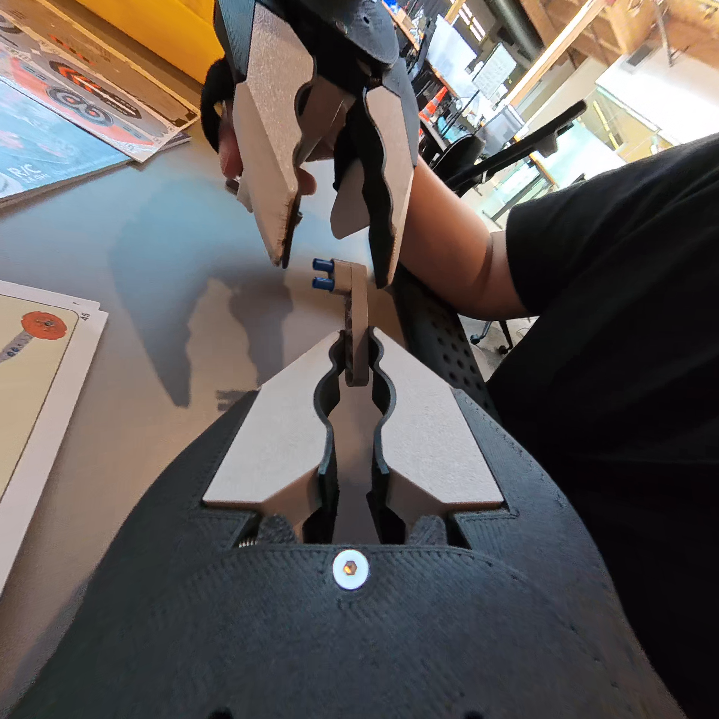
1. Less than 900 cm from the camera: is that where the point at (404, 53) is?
yes
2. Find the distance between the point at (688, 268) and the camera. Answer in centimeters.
Its depth is about 20.5 cm.
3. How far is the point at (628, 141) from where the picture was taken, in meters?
Looks like 4.708 m.
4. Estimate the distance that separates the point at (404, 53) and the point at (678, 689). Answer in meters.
About 6.459 m, straight-line.
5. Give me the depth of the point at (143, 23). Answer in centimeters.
The depth is 27.6 cm.
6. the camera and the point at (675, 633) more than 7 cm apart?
yes
